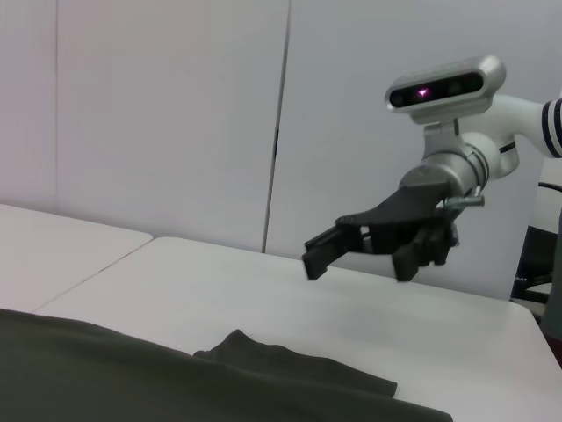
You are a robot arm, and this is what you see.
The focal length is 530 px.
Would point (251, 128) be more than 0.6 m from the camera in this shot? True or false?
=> true
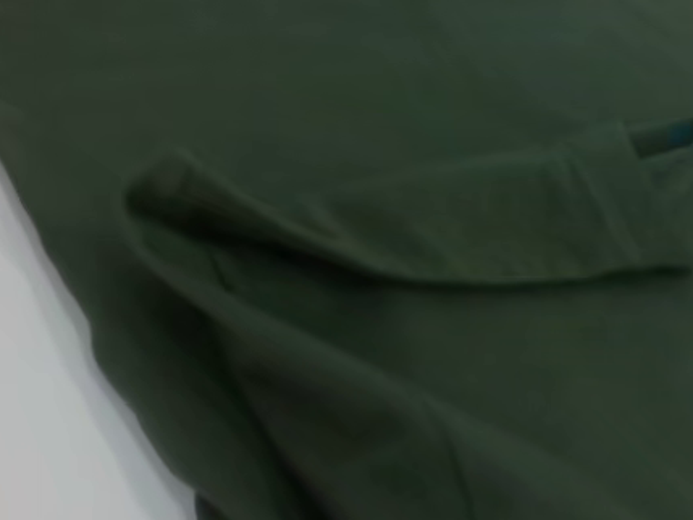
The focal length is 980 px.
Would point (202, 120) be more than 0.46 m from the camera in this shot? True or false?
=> false
